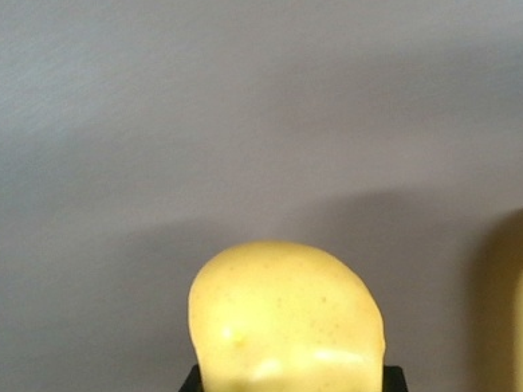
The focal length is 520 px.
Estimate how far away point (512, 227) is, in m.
0.20
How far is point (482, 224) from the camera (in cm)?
20.1
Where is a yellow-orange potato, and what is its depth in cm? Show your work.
Pixel: (287, 355)
Endpoints: (199, 388), (381, 388)
Size in pixels = 381 - 199 = 182 px
Real size ≈ 4.6 cm
Distance = focal length * real size / size in pixels = 520 * 4.6 / 182 = 13.1 cm
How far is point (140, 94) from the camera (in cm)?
18.3
